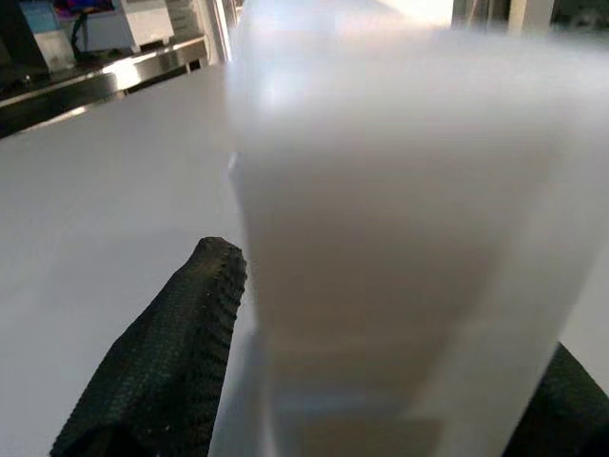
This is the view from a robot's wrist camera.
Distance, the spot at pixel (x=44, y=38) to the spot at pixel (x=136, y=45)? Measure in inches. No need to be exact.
9 inches.
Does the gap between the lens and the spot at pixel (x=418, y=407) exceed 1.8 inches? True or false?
True.
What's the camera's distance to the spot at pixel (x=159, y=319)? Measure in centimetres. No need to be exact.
6 centimetres.
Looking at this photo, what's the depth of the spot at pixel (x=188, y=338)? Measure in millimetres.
64 millimetres.
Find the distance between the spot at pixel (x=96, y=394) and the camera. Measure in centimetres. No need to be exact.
6 centimetres.
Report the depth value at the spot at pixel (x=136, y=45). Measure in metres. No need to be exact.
1.03 metres.
